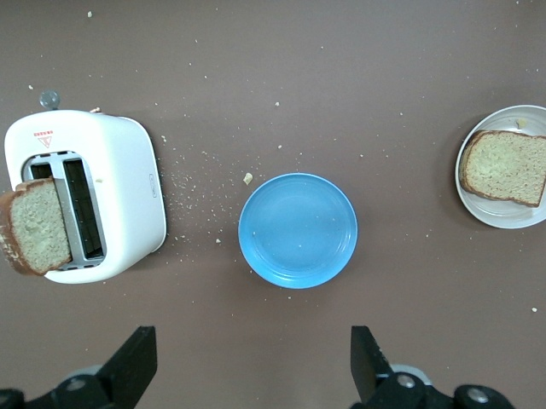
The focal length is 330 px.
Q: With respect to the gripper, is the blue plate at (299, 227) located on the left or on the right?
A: right
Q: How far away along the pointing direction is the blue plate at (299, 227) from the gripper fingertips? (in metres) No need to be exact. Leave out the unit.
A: 0.40
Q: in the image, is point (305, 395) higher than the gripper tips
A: no
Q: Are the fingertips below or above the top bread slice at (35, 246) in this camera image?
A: below
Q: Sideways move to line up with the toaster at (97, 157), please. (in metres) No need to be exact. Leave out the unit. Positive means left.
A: 0.21
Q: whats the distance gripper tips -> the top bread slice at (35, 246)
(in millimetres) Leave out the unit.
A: 334
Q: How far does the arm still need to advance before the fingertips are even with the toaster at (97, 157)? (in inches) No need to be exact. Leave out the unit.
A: 10
